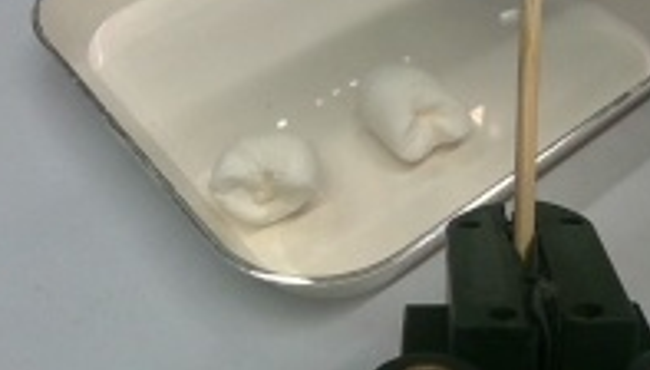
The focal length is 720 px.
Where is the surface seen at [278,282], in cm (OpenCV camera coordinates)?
(-0.9, 2.1, 15.7)

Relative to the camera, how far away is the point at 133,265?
0.613ft

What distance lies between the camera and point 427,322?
87mm

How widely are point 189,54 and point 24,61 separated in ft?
0.173

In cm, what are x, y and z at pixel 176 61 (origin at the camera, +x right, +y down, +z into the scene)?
(-4.4, -3.7, 23.2)

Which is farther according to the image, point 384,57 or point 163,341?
point 384,57

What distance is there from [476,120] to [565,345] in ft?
0.437

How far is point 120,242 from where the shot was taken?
0.630ft

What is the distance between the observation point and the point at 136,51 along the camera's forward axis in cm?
23.7

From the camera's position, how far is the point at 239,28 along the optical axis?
0.238 meters

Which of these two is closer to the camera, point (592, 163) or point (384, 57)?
point (592, 163)

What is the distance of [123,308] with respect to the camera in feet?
0.588

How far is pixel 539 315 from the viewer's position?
7.8 centimetres

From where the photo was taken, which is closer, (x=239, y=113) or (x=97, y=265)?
(x=97, y=265)

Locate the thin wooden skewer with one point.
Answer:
(532, 44)

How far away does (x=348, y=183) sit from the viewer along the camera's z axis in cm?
19.1
